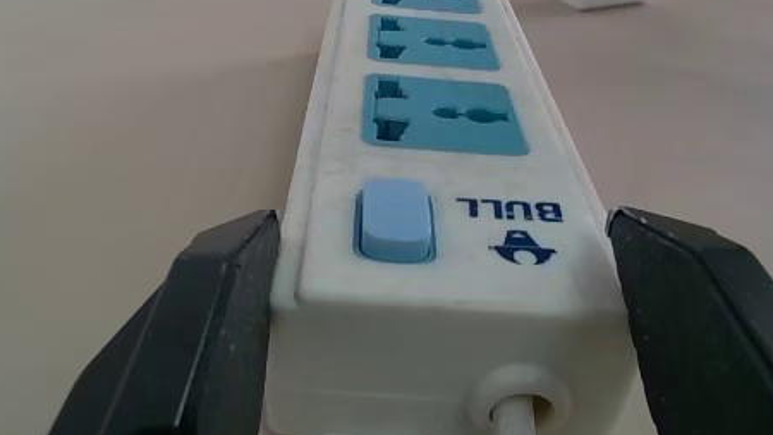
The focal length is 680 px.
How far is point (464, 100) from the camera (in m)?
0.15
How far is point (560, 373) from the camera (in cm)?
10.2
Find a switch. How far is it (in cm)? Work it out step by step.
Position in the image: (397, 212)
Opposite edges: (358, 220), (432, 220)
Apparent size = 432 - 358 = 74 px
True size: about 1.2 cm
Depth = focal length * true size / apparent size = 680 * 1.2 / 74 = 11.0 cm
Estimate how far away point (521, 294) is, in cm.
9.9
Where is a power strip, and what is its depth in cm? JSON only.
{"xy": [447, 286], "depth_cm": 10.0}
